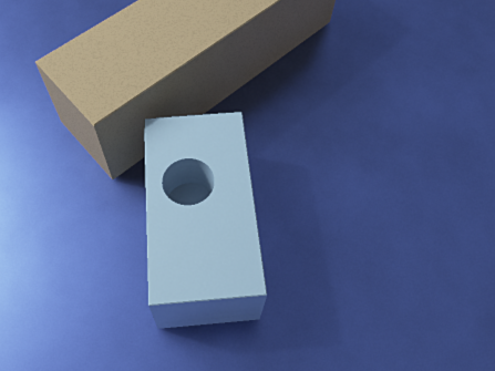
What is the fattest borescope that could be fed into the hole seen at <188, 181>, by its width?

30 millimeters.

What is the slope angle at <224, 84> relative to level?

90 degrees.

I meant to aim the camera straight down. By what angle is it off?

27 degrees.

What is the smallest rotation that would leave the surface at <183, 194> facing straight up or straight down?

0 degrees.

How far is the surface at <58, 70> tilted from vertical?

90 degrees.

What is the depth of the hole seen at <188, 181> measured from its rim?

32 millimeters.

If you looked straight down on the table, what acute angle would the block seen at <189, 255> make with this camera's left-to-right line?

83 degrees.

